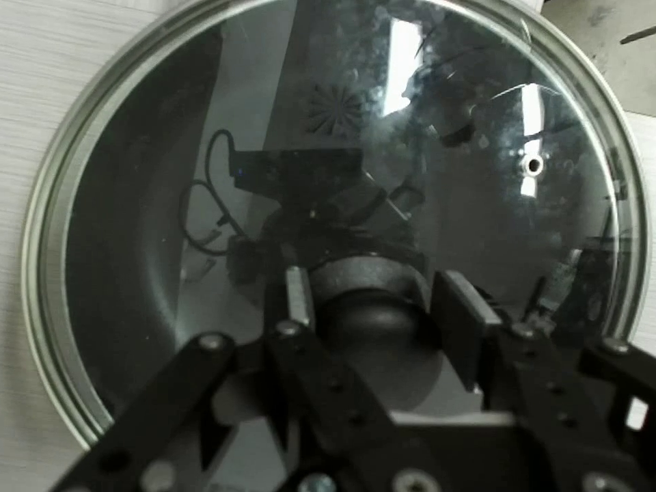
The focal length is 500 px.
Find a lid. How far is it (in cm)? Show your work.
Pixel: (336, 128)
Edges: (26, 245), (625, 128)
Size in the image = √((625 - 26)² + (245 - 128)²) = 610 px
Physical size ≈ 25.6 cm
Distance from the camera = focal length · physical size / size in the image = 500 · 25.6 / 610 = 21.0 cm
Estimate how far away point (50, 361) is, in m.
0.21
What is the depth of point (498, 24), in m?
0.21
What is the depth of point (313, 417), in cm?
9.3
